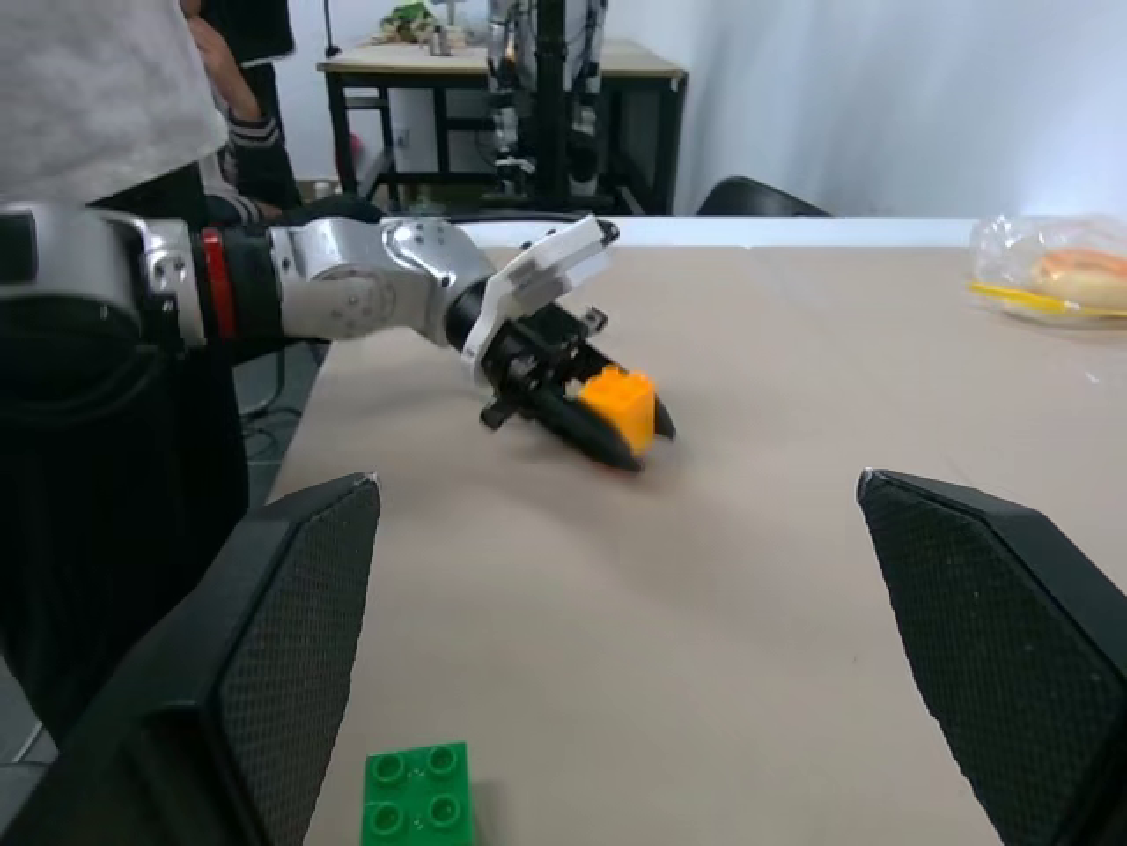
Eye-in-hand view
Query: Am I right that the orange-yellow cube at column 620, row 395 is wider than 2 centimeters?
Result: Yes.
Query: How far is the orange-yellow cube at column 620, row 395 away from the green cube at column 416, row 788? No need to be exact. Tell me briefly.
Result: Best guess: 24 centimeters.
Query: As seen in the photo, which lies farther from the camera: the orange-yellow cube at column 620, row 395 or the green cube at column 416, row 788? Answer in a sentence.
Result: The orange-yellow cube is the farther one.
